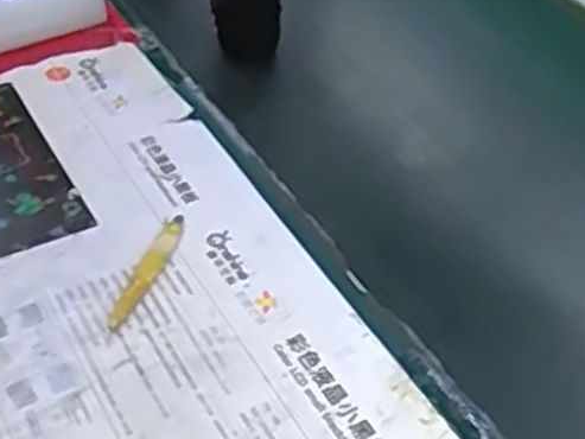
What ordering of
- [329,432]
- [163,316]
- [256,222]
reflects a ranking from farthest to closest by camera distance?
[256,222]
[163,316]
[329,432]

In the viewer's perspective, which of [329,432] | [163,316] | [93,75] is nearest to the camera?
[329,432]

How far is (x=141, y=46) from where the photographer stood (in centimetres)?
83.2

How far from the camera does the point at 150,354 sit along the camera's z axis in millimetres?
571

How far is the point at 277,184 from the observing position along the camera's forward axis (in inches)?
27.33

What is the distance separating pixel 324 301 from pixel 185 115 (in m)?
0.241

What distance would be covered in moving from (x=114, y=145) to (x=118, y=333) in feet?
0.662

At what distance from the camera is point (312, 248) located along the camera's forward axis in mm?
641

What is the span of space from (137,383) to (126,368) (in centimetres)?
1.5

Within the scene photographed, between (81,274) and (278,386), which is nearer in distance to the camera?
(278,386)

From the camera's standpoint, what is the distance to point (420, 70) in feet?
2.860

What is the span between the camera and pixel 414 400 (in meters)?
0.555

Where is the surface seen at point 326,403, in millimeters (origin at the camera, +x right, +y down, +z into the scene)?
(23, 121, 549)

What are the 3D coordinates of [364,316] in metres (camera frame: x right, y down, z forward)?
(0.052, 0.070, 0.602)

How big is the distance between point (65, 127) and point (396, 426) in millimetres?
394

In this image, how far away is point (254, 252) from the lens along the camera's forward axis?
642 mm

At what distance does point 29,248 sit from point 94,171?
0.297 feet

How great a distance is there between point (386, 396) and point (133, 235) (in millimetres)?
229

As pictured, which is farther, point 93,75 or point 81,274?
point 93,75

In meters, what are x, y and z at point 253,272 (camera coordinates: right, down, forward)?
(-0.029, 0.040, 0.630)

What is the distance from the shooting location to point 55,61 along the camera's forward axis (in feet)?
2.651

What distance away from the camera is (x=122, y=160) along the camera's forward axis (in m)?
0.698

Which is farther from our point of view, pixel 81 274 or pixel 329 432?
pixel 81 274
